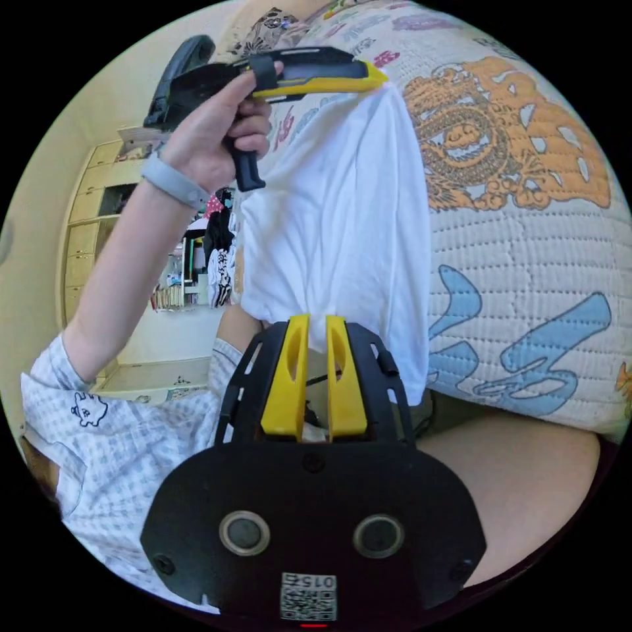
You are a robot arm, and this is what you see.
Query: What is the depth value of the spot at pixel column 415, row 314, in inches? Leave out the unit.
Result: 4.6
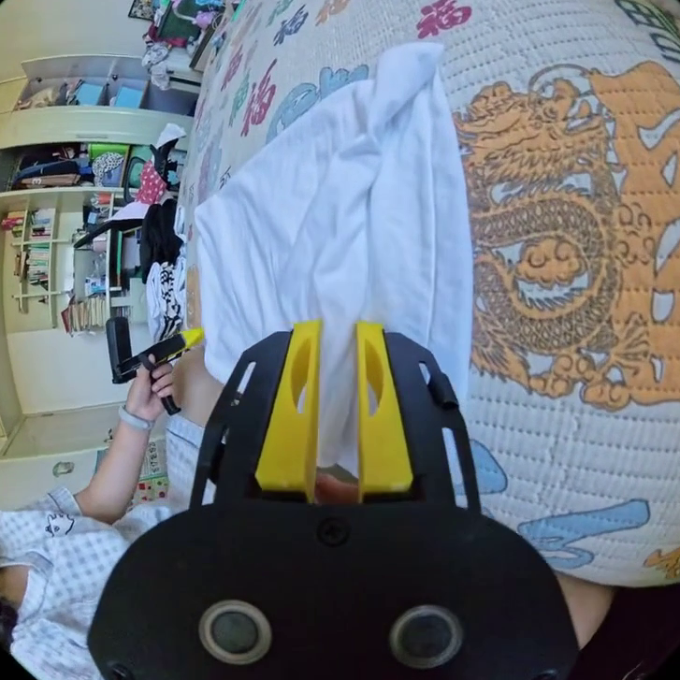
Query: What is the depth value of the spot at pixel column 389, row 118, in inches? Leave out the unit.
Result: 5.4
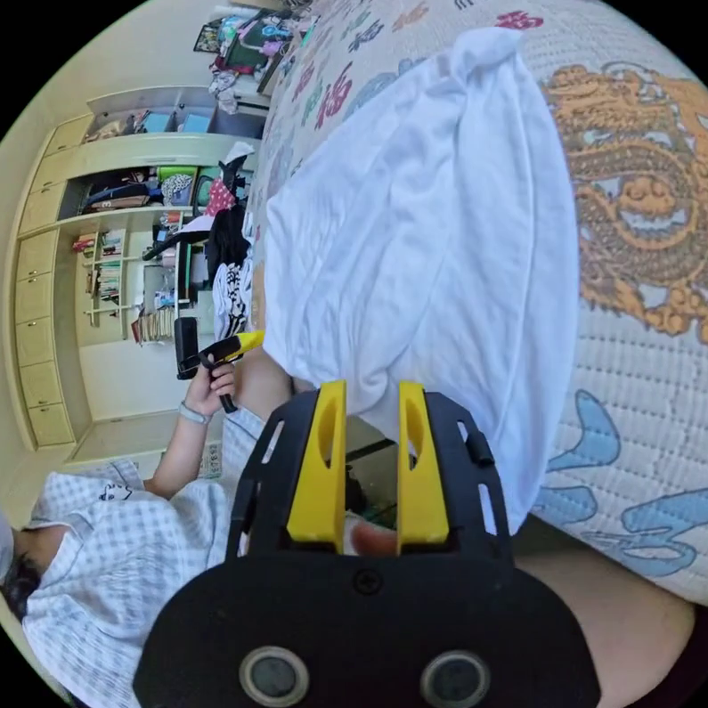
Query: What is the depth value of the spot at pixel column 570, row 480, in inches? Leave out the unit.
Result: 3.2
